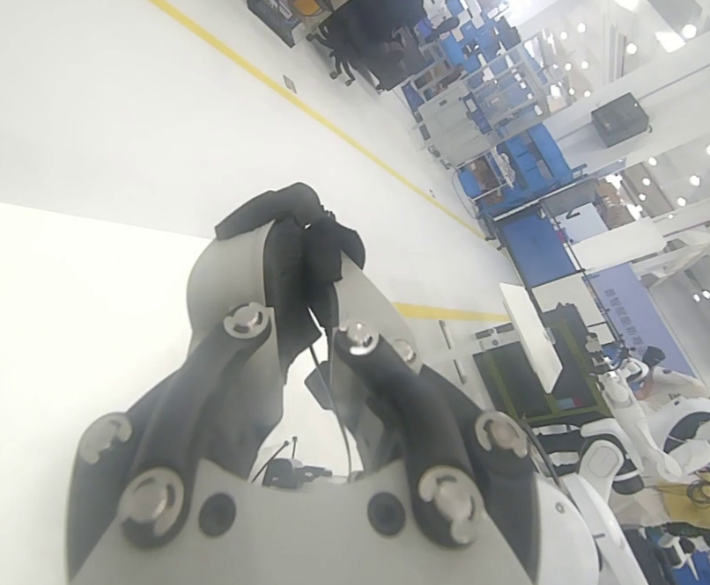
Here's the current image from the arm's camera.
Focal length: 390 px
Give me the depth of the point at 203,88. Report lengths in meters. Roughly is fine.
1.69 meters
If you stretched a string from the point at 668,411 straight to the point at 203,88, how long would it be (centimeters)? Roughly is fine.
264 centimeters
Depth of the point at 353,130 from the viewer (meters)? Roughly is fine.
3.20 meters
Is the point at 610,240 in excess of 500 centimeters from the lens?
yes
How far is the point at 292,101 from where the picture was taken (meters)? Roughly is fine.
2.43 meters
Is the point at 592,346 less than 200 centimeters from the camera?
no
